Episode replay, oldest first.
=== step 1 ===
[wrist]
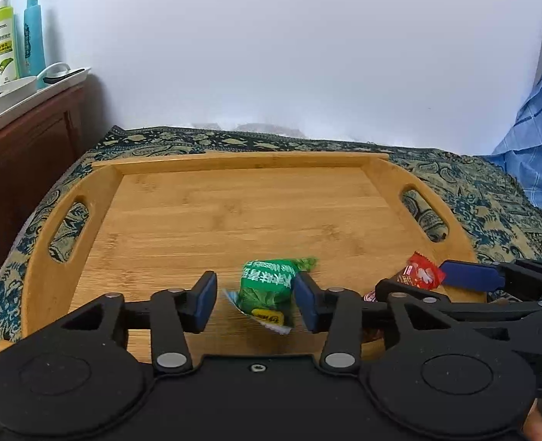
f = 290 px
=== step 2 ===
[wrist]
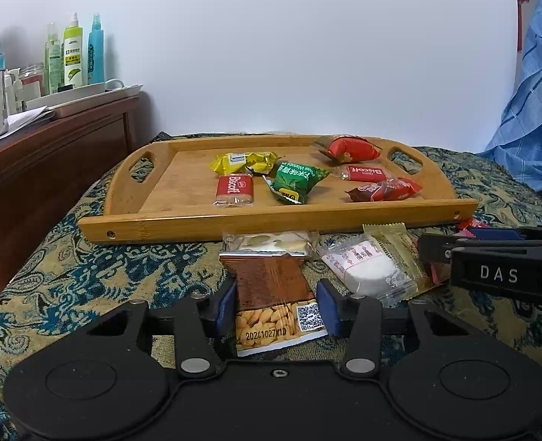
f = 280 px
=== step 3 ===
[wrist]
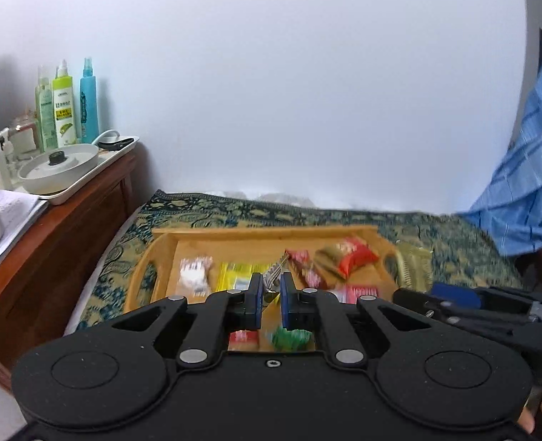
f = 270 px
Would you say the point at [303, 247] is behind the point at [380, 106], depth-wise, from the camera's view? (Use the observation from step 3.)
Nope.
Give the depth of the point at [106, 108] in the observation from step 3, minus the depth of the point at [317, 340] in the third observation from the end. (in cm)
32.4 cm.
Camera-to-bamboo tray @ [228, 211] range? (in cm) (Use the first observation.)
26.7 cm.
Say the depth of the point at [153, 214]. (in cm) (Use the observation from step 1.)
25.6 cm.
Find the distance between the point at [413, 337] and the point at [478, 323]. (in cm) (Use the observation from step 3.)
10.0 cm.
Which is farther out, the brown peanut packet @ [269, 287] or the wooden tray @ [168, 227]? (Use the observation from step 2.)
The wooden tray.
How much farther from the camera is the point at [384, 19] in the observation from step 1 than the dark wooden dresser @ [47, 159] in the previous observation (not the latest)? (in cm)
11.5 cm.
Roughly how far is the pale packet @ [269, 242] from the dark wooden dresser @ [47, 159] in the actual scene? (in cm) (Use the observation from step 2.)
31.8 cm.
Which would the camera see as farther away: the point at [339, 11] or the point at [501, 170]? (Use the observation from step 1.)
The point at [501, 170].
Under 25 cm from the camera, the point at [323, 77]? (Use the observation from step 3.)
Nope.
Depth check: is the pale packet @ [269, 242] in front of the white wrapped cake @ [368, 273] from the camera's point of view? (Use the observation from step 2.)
Nope.
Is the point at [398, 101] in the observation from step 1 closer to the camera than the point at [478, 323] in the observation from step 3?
Nope.
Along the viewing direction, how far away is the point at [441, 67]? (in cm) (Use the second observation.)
53.2 cm.
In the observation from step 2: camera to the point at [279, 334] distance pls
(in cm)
13.0 cm.
